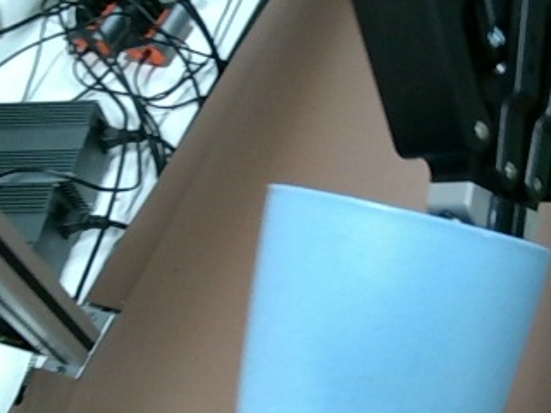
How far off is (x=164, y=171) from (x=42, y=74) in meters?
0.250

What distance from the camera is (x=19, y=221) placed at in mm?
667

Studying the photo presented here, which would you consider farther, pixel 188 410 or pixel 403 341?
pixel 188 410

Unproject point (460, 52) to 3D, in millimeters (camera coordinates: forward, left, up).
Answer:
(226, -62, 52)

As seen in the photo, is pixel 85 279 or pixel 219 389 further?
pixel 85 279

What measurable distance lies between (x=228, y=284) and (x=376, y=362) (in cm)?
45.5

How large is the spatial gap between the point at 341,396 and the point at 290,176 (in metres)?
0.521

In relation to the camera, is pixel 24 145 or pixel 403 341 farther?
pixel 24 145

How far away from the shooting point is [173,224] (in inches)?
27.41

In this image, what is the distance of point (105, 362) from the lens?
2.005ft

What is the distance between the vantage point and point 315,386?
0.650 ft

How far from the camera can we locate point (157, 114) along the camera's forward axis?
79.5cm

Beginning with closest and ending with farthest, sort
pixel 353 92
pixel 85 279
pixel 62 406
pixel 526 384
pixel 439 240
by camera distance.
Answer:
pixel 439 240
pixel 526 384
pixel 62 406
pixel 85 279
pixel 353 92

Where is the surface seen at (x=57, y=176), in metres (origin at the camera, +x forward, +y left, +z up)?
(0.697, 0.210, 0.027)

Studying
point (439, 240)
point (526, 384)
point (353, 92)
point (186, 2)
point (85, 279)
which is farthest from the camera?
point (186, 2)

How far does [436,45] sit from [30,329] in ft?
1.448

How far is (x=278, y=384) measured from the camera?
207 millimetres

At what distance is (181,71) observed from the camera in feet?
2.721

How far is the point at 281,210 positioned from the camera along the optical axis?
0.209 m

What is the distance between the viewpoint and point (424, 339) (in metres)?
0.188

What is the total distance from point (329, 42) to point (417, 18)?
0.621 meters

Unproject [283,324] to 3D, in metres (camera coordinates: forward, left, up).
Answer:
(0.205, -0.002, -0.036)

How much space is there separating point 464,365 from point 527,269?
0.036 m
